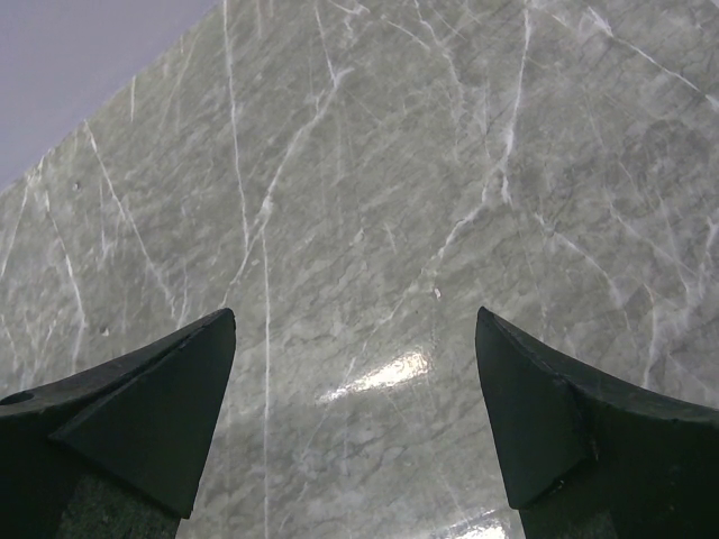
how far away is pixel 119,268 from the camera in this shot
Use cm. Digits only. 48.0
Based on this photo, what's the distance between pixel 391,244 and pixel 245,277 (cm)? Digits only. 14.5
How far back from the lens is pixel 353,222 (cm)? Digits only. 37.5
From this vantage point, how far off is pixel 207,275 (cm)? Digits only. 42.8
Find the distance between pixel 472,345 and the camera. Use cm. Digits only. 31.6
